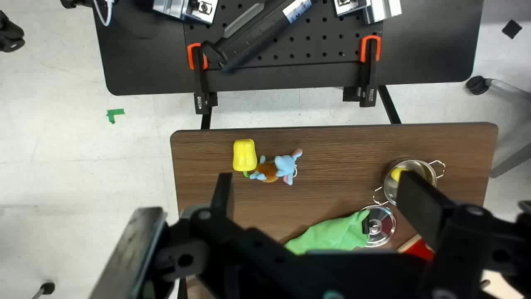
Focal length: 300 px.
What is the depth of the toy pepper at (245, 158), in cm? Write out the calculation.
True size ≈ 3.9 cm
Opposite edges: (233, 158), (256, 158)
Size in the image = 256 - 233 = 23 px
Depth = focal length × true size / size in the image = 300 × 3.9 / 23 = 50.9 cm
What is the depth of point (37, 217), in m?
1.397
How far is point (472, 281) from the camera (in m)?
0.073
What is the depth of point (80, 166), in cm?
131.8
